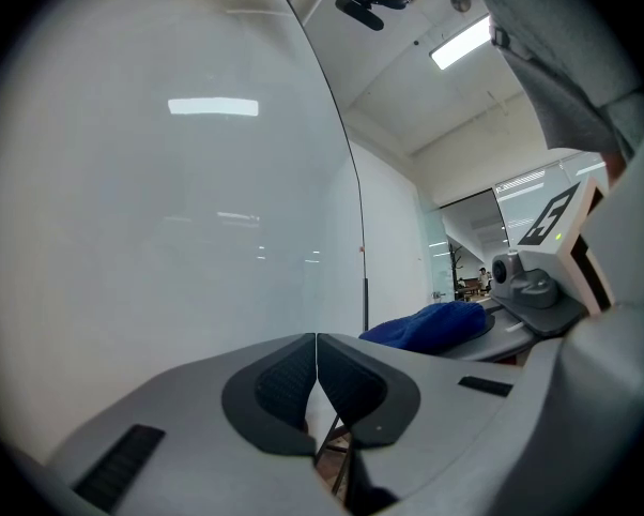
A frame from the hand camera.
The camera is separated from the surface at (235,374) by 0.2 feet.
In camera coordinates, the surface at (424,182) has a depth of 7.7 feet.
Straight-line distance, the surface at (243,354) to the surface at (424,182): 10.5 feet.
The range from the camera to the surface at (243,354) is 0.2 feet.
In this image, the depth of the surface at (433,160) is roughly 7.1 feet.
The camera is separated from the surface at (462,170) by 6.1 feet.
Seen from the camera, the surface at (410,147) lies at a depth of 7.4 feet.
